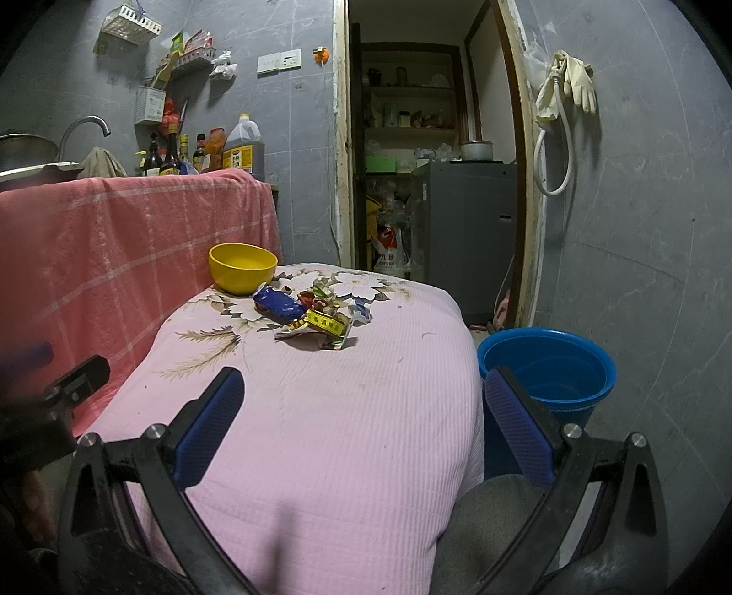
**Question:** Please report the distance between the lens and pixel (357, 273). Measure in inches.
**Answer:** 22.9

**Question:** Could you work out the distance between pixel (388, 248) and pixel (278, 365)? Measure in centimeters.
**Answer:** 161.2

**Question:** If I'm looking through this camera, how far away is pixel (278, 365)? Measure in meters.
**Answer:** 0.297

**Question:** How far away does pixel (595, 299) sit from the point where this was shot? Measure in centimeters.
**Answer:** 67.2

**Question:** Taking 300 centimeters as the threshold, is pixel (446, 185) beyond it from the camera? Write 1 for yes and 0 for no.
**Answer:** 0

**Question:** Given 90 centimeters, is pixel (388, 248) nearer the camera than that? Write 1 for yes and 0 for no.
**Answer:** 0

